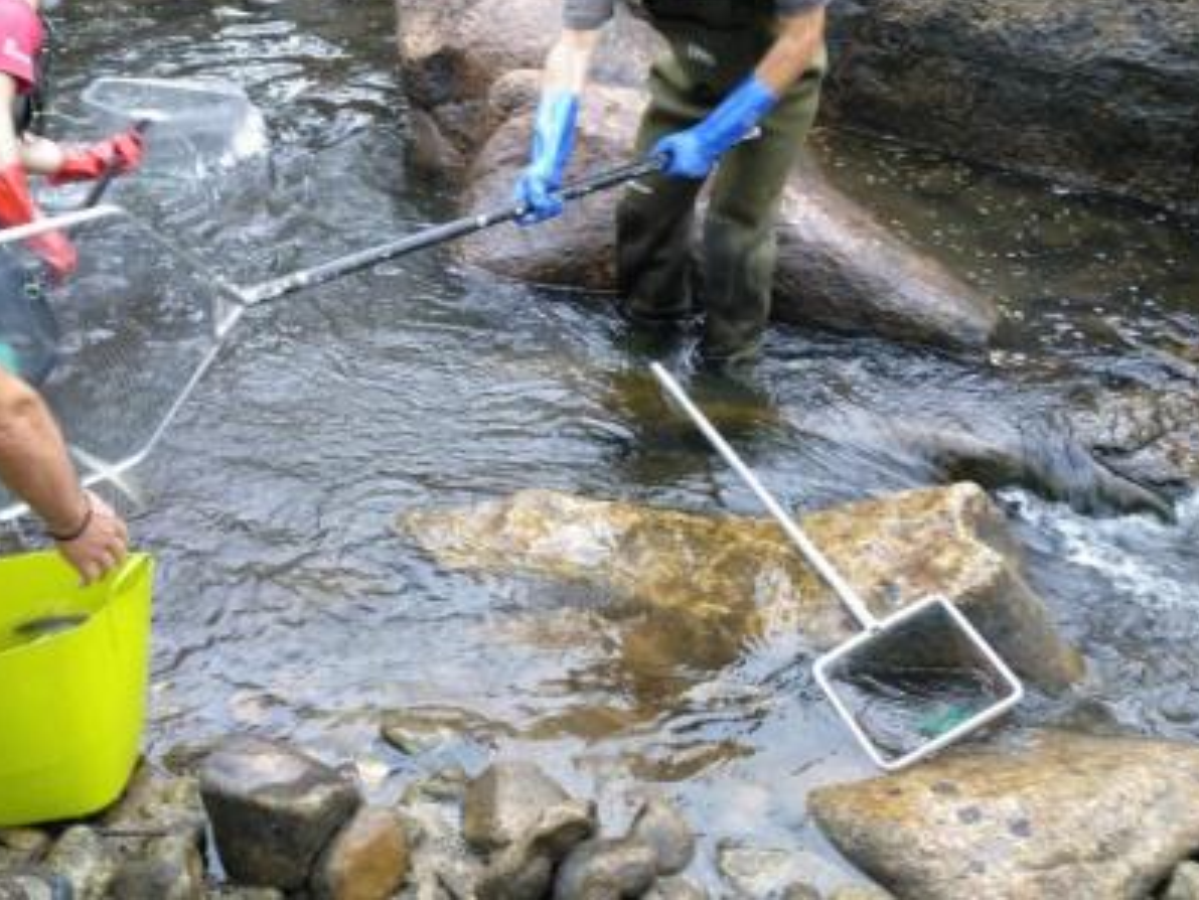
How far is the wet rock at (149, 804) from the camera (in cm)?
336.9
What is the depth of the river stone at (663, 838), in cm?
341.4
